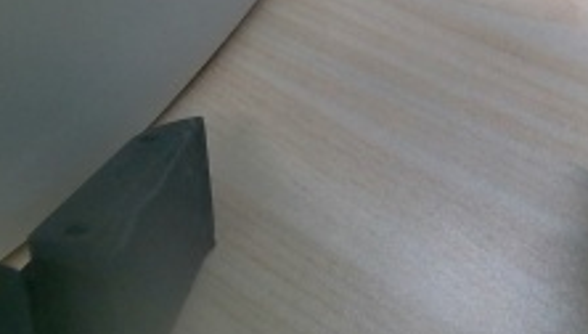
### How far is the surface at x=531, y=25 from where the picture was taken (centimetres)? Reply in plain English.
It's roughly 14.0 cm from the lens.

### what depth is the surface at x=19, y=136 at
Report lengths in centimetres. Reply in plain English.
12.0 cm, roughly.

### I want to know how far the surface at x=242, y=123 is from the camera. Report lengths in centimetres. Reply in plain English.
The camera is 12.8 cm from the surface at x=242, y=123.

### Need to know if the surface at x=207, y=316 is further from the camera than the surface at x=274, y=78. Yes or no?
No.

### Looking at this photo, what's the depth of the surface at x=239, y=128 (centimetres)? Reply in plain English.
Somewhere near 12.7 cm.

